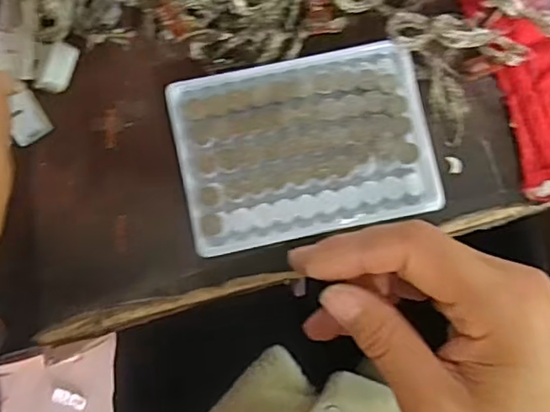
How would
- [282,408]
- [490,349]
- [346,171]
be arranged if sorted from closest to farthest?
[490,349]
[346,171]
[282,408]

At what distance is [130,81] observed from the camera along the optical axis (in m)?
0.330

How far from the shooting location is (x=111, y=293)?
319 mm

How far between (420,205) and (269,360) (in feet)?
0.579

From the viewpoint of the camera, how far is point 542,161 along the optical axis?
0.322 meters

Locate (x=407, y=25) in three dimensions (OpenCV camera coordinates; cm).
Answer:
(7.1, -9.6, 31.5)

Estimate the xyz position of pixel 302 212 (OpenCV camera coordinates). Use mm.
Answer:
(14, 3, 311)

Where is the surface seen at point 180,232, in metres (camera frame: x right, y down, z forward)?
(-0.051, 0.014, 0.319)

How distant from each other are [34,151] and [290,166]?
5.63 inches

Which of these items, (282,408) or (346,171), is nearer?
(346,171)

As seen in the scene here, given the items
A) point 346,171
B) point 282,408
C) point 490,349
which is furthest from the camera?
point 282,408

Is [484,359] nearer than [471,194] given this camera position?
Yes

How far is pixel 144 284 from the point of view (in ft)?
1.043

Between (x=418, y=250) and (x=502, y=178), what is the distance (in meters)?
0.140

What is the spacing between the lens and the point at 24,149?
1.071 feet

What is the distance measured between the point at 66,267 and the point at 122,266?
0.101 feet

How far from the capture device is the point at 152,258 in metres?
0.319

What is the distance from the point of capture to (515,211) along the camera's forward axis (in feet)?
1.070

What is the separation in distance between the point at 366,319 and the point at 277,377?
0.204m

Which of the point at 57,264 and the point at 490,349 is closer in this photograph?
the point at 490,349

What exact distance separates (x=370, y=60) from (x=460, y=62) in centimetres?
5.3

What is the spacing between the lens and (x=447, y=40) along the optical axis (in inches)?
12.34

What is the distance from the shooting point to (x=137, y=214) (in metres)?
0.324
